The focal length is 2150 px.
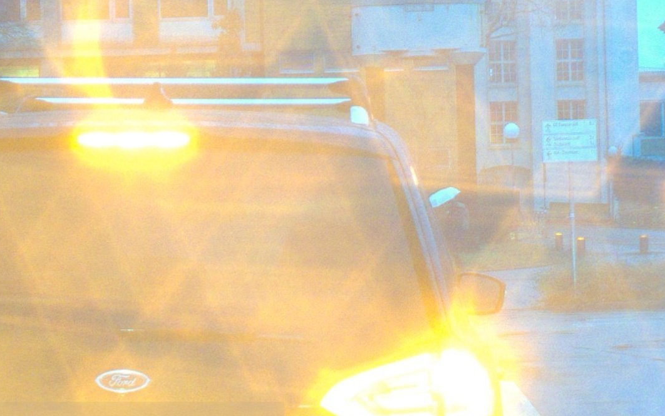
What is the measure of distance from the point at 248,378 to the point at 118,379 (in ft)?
0.94

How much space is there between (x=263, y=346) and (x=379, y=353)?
0.26 meters

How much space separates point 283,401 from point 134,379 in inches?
13.1

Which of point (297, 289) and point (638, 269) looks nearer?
point (297, 289)

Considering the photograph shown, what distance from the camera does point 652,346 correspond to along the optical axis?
12.6 m

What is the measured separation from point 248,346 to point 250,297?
112mm

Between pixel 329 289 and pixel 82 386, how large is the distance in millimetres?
587

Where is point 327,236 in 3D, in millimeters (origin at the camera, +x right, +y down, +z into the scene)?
(-12, 62, 4761)

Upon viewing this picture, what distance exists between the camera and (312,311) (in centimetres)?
478

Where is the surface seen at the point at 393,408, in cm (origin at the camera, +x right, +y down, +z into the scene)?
(14, 44, 479)

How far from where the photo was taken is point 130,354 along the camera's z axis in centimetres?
475

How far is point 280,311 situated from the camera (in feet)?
15.7

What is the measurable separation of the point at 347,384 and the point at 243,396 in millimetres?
233

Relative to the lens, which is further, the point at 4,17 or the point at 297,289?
the point at 4,17

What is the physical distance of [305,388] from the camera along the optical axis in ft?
15.4

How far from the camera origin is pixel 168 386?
4748 millimetres

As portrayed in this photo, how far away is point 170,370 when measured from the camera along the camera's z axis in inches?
186

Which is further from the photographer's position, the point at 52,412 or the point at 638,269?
the point at 638,269

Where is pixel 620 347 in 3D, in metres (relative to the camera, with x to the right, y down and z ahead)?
(1.71, 0.82, 12.68)

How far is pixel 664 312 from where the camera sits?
12.7 m

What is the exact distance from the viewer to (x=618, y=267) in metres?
12.7
